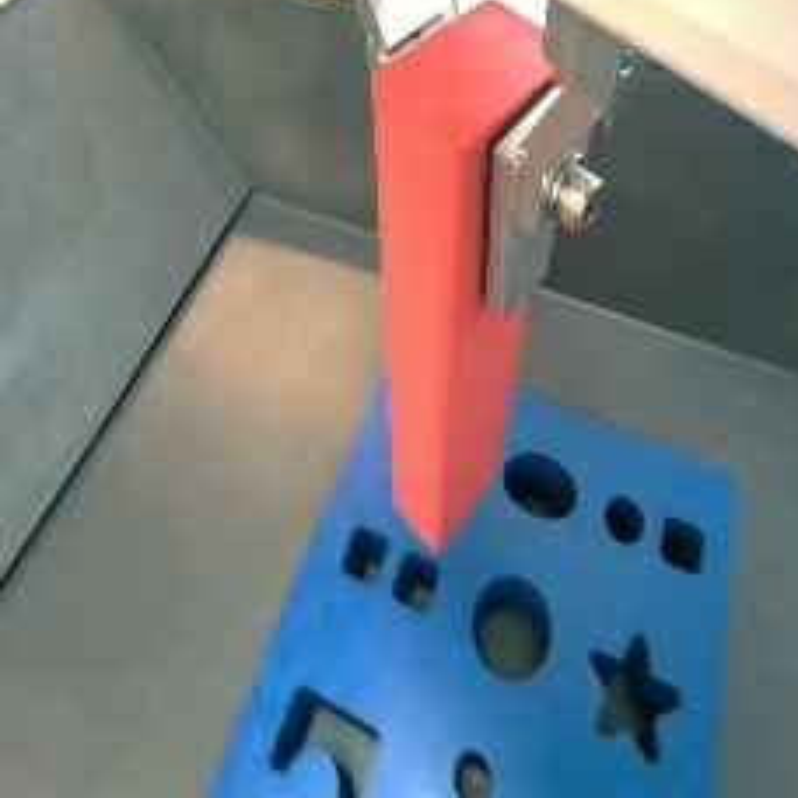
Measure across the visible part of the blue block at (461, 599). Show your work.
Physical size ≈ 23.8 cm
Edges: (291, 591), (724, 612)
Apparent size = √((724 - 291)² + (612 - 591)²) = 434 px
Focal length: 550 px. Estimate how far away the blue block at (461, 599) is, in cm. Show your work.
Distance = focal length · physical size / apparent size = 550 · 23.8 / 434 = 30.2 cm
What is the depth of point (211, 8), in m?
0.45
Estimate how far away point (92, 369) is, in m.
0.42
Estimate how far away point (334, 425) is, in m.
0.41
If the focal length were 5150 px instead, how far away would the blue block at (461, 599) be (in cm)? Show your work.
Distance = focal length · physical size / apparent size = 5150 · 23.8 / 434 = 282.4 cm
